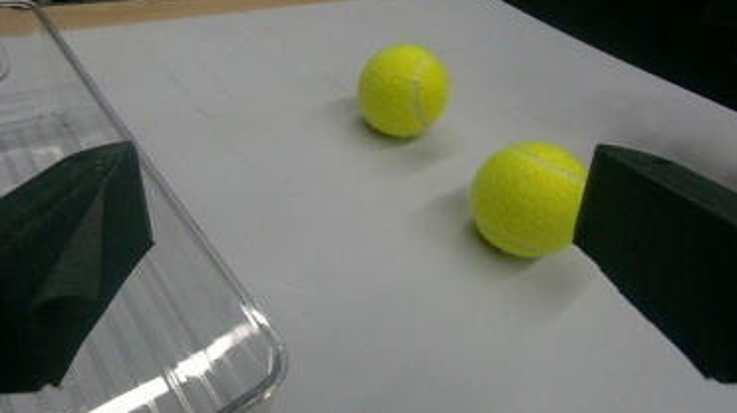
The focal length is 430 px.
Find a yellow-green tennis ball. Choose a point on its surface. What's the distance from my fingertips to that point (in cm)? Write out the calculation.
Where the fingertips would meet: at (361, 166), depth ≈ 10.8 cm
Yellow-green tennis ball: at (527, 189), depth ≈ 22.7 cm
Forward = object depth − fingertip depth = 22.7 − 10.8 = 11.9 cm
Right of the fingertips ≈ 9.3 cm
Down from the fingertips ≈ 0.7 cm
Total distance = √(forward² + right² + down²) = √(11.9² + 9.3² + 0.7²) = 15.1 cm
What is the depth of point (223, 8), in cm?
48.2
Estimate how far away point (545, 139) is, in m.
0.376
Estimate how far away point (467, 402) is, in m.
0.190
